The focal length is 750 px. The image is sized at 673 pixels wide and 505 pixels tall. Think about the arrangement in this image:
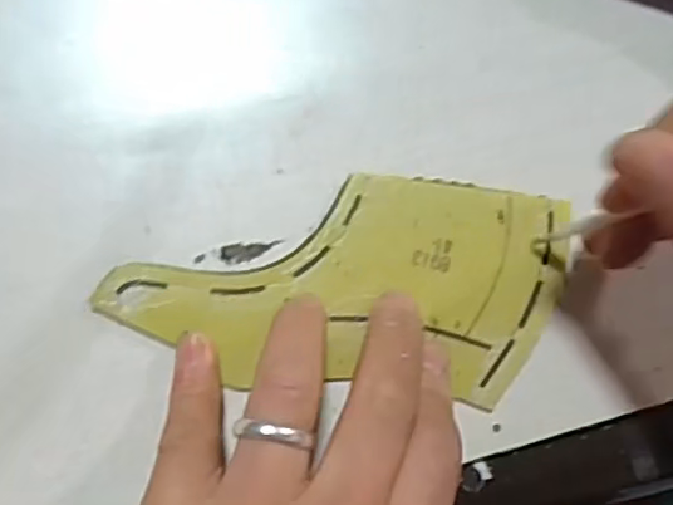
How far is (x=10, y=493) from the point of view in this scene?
0.766 ft

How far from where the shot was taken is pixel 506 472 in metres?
0.257

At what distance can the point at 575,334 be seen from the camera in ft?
0.842

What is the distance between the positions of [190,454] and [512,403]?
0.110 meters

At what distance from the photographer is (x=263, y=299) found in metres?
0.243

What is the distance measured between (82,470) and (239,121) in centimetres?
12.2

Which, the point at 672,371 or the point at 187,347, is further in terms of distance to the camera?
the point at 672,371

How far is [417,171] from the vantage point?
0.256 meters

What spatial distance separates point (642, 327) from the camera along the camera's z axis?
0.851 ft

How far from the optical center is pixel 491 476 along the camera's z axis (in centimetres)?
25.5

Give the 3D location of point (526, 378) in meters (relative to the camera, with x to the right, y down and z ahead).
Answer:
(0.065, 0.043, 0.254)

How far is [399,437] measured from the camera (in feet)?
0.661

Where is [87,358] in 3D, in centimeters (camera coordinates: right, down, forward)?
(-7.9, 3.3, 23.9)

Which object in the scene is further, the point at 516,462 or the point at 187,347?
the point at 516,462

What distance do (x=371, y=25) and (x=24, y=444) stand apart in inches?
6.97

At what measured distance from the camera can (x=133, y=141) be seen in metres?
0.245

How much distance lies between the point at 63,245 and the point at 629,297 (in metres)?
0.191

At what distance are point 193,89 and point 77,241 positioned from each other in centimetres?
6.2

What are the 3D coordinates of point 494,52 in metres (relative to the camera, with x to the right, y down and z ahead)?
(0.055, -0.070, 0.264)

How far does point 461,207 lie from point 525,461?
0.090 metres

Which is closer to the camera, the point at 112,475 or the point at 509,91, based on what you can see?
the point at 112,475
